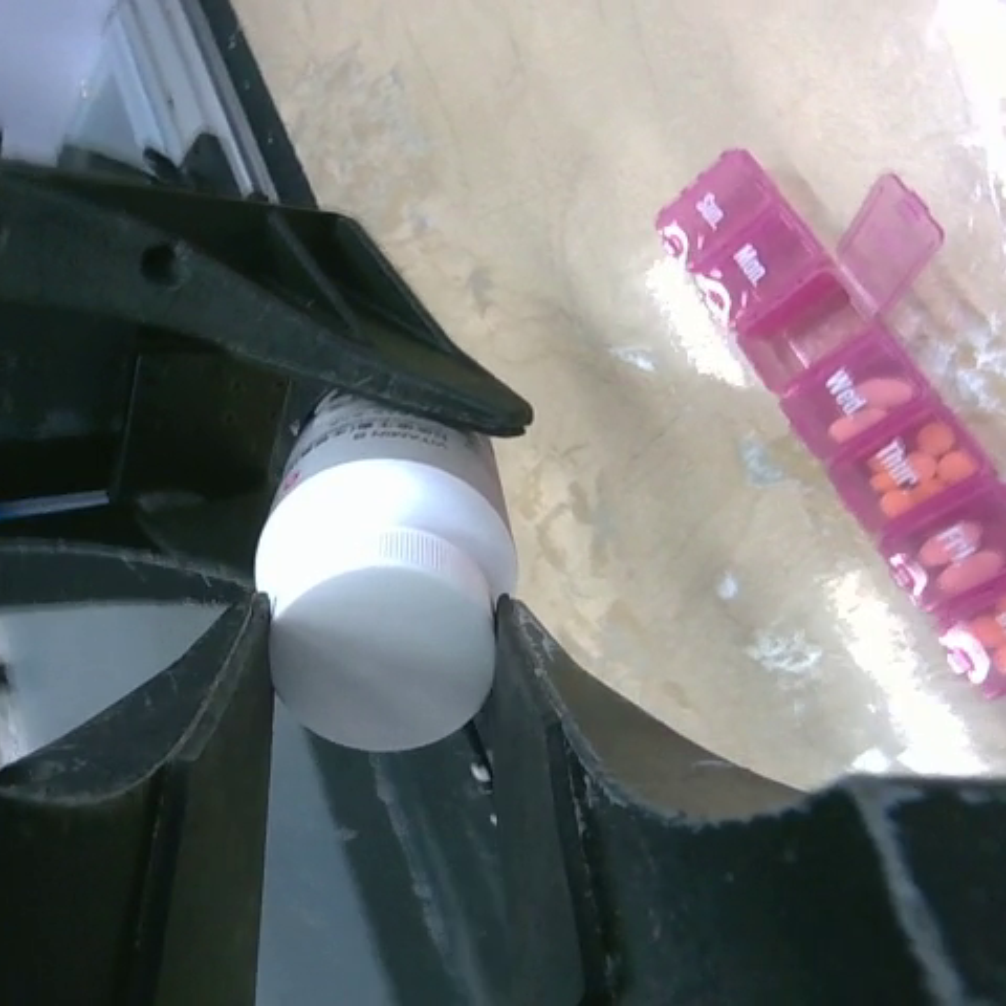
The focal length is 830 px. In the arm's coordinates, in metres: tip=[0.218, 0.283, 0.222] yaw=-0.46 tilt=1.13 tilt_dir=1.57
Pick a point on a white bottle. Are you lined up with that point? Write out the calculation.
White bottle: pixel (384, 554)
Spot straight below the gripper: (386, 614)
Gap right in the image ≈ 0.011 m
Gap up in the image ≈ 0.010 m
Image right, in the arm's axes = (cos(yaw), sin(yaw)) = (cos(-0.46), sin(-0.46)) = (0.896, -0.444)
Image up, in the arm's axes = (-sin(yaw), cos(yaw)) = (0.444, 0.896)
Move = gap right × image right + gap up × image up = 0.011 × (0.896, -0.444) + 0.010 × (0.444, 0.896) = (0.014, 0.004) m
New position = tip + move = (0.218, 0.283) + (0.014, 0.004) = (0.232, 0.287) m
Length of the move = √(0.014² + 0.004²) = 0.015 m
Lined up (within 0.02 m)? 0.015 < 0.02, so yes
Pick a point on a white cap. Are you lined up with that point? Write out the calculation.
White cap: pixel (384, 613)
Spot straight below the gripper: (386, 614)
Gap right in the image ≈ 0.010 m
Gap up in the image ≈ 0.000 m
Image right, in the arm's axes = (cos(yaw), sin(yaw)) = (cos(-0.46), sin(-0.46)) = (0.896, -0.444)
Image up, in the arm's axes = (-sin(yaw), cos(yaw)) = (0.444, 0.896)
Move = gap right × image right + gap up × image up = 0.010 × (0.896, -0.444) + 0.000 × (0.444, 0.896) = (0.009, -0.004) m
New position = tip + move = (0.218, 0.283) + (0.009, -0.004) = (0.227, 0.279) m
Length of the move = √(0.009² + (-0.004)²) = 0.010 m
Lined up (within 0.02 m)? 0.010 < 0.02, so yes
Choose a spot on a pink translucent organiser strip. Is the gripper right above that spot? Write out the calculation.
Pink translucent organiser strip: pixel (960, 543)
Spot straight below the gripper: (386, 614)
Gap right in the image ≈ 0.059 m
Gap up in the image ≈ 0.016 m
Image right, in the arm's axes = (cos(yaw), sin(yaw)) = (cos(-0.46), sin(-0.46)) = (0.896, -0.444)
Image up, in the arm's axes = (-sin(yaw), cos(yaw)) = (0.444, 0.896)
Move = gap right × image right + gap up × image up = 0.059 × (0.896, -0.444) + 0.016 × (0.444, 0.896) = (0.060, -0.012) m
New position = tip + move = (0.218, 0.283) + (0.060, -0.012) = (0.278, 0.271) m
Length of the move = √(0.060² + (-0.012)²) = 0.061 m
Lined up (within 0.02 m)? 0.061 ≥ 0.02, so no
